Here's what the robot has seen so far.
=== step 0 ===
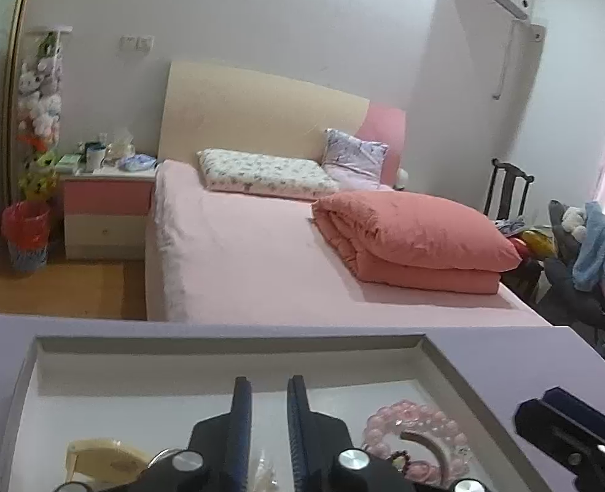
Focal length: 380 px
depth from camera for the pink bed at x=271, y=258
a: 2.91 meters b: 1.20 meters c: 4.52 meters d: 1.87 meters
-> b
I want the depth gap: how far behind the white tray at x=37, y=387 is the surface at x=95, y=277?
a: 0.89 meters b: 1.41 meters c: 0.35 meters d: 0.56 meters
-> b
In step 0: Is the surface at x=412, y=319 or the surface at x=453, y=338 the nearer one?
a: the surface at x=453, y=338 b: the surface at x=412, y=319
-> a
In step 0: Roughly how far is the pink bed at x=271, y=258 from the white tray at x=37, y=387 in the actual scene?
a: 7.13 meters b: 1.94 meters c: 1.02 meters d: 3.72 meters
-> c
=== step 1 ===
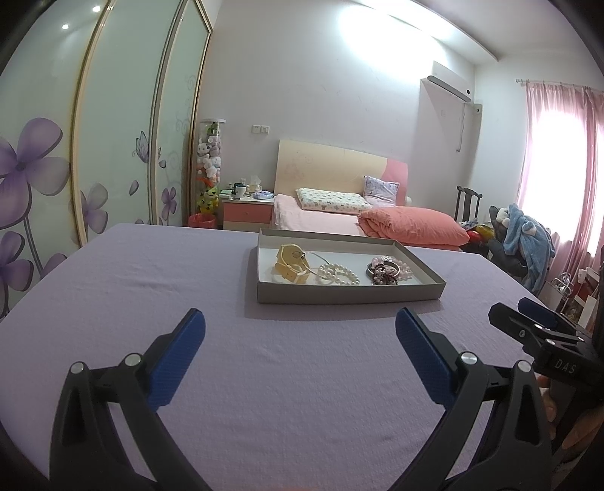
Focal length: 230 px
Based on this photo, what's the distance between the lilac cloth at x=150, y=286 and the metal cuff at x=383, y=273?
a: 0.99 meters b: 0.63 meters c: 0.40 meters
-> c
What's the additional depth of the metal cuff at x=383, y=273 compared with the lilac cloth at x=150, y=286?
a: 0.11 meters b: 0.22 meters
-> a
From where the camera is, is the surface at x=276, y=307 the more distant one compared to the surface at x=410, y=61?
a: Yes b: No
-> b
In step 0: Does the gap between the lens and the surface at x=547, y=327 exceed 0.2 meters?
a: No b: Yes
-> b
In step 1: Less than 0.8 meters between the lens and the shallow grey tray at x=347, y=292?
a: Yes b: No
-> a
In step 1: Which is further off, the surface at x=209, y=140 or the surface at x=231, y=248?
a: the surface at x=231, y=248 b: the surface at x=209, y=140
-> b
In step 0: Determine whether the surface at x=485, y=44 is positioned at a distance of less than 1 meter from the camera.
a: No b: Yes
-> a
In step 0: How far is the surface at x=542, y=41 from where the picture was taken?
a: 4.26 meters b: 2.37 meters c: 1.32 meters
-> b
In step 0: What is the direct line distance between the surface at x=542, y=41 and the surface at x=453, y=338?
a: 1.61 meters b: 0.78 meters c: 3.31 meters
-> c
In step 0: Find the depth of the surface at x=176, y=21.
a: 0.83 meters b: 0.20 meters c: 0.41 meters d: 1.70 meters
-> d
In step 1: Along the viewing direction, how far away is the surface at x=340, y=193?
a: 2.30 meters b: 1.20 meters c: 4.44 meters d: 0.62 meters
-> a
